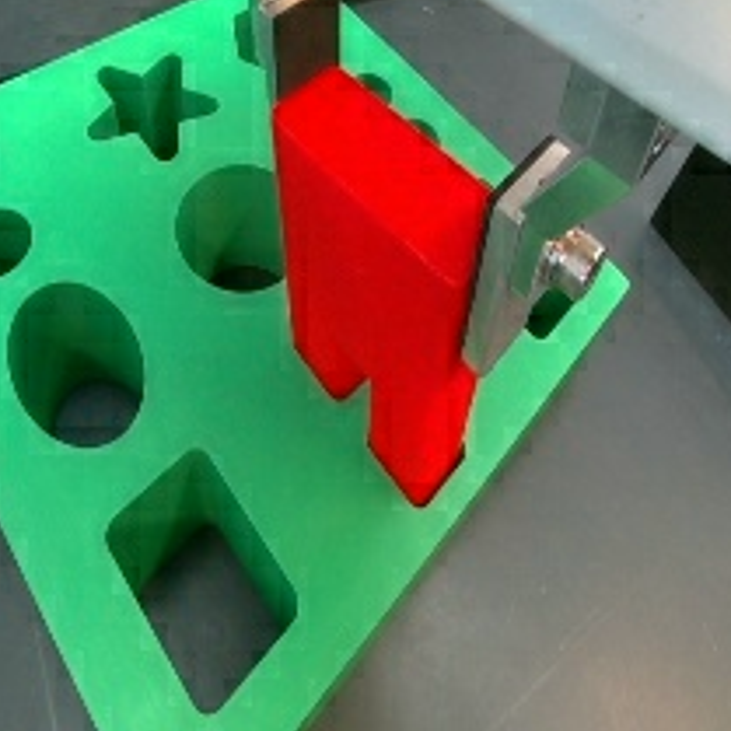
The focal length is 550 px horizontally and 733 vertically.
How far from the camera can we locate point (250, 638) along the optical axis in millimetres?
200

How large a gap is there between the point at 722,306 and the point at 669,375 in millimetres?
59

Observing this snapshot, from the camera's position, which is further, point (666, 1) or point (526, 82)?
point (526, 82)

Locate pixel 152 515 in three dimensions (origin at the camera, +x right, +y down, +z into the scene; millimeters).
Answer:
(-70, 37, 179)

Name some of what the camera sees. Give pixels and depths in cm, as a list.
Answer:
- board (61, 564): 15.4 cm

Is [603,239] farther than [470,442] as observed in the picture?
Yes

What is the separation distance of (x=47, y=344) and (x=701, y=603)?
276 mm

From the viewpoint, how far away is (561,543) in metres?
0.235

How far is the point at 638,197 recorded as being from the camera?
0.343 m

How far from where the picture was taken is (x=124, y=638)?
148 millimetres

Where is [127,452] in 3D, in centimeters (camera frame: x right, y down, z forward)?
(-7.5, 2.1, 17.0)

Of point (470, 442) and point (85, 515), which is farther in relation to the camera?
point (470, 442)

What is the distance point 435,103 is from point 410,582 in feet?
0.585

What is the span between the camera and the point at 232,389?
0.185 metres

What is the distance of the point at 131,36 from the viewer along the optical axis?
25.6 cm

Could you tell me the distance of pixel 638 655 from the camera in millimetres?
220

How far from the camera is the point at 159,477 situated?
0.555 ft

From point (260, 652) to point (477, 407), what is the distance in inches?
4.04
